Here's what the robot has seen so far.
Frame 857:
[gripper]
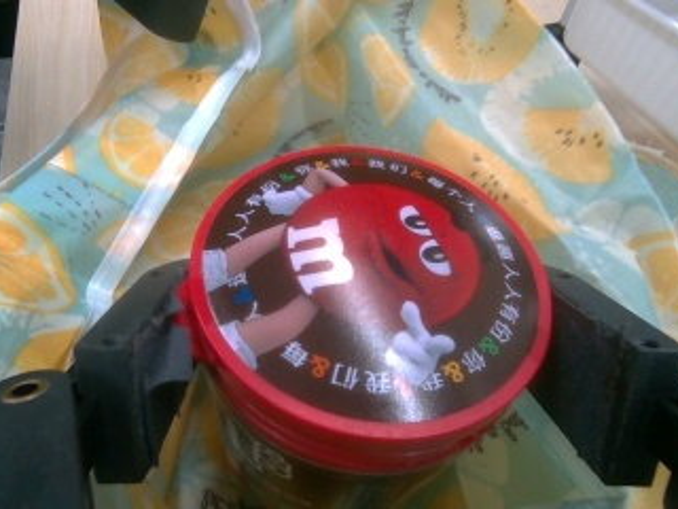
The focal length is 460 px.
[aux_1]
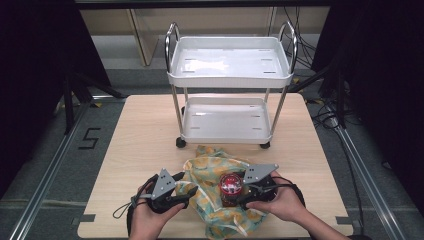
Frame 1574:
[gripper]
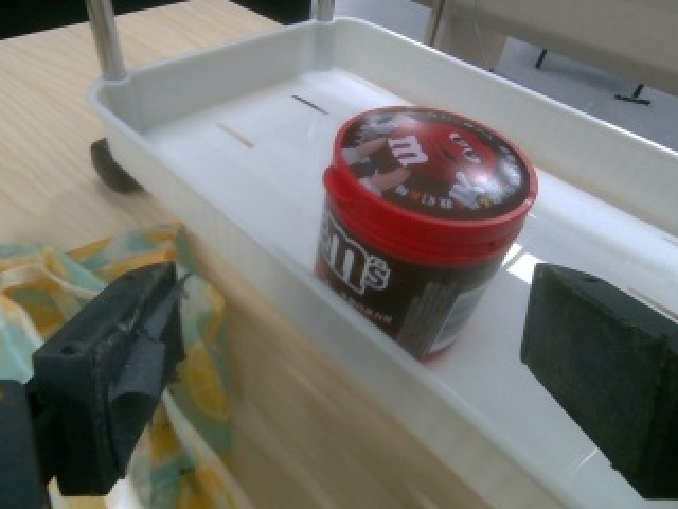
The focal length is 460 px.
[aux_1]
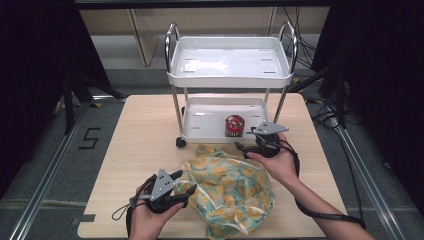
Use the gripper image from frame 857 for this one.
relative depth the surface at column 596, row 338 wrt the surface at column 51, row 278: -5.0 cm
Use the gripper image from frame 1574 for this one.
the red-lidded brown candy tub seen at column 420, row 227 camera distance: 12.6 cm
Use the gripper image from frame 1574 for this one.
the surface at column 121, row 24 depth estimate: 47.2 cm
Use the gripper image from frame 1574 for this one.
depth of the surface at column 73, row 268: 17.9 cm
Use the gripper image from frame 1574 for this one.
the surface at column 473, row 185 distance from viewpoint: 13.5 cm
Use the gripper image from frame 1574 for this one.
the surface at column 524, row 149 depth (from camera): 28.7 cm
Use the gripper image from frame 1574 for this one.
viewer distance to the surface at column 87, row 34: 44.7 cm
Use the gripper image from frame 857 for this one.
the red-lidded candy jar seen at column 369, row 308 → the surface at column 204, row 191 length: 10.9 cm
